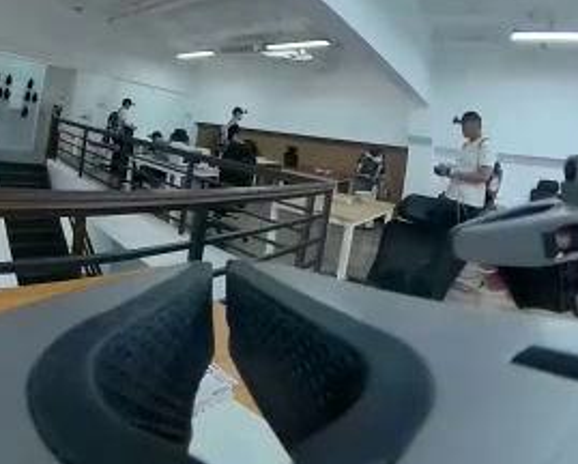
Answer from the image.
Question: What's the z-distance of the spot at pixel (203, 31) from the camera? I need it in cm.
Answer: 556.5 cm

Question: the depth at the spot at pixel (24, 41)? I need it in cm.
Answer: 403.1 cm

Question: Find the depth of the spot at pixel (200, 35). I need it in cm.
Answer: 563.9 cm

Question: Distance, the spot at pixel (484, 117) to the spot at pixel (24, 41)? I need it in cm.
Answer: 837.4 cm

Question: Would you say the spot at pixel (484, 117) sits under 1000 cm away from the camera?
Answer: Yes

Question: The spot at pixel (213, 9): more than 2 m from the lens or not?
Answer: Yes

